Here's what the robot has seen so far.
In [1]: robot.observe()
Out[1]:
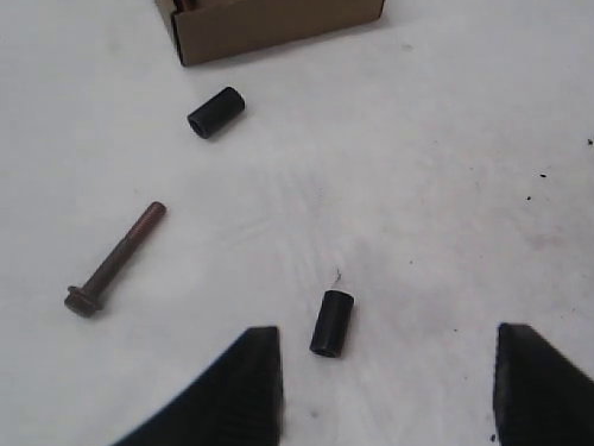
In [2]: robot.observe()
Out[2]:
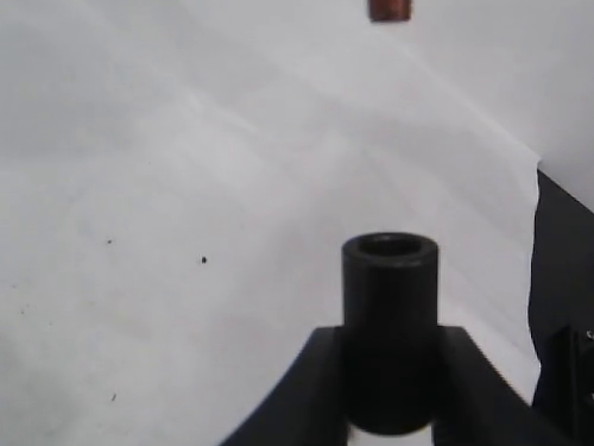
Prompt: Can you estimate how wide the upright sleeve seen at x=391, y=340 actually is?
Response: 0.018 m

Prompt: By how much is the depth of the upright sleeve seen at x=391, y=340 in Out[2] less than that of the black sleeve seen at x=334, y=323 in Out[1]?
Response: 0.213 m

